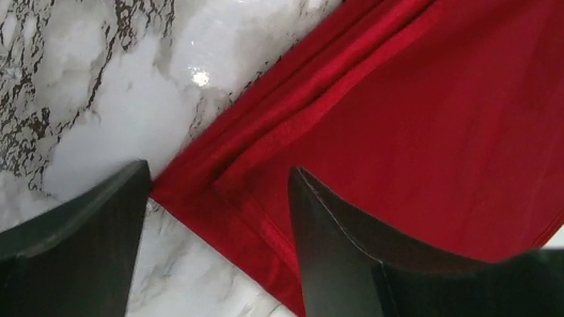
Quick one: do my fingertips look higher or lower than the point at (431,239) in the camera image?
higher
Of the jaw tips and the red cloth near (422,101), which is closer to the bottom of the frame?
the jaw tips
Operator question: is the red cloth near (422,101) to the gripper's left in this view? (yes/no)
no
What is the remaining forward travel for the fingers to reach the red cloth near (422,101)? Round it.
0.05 m
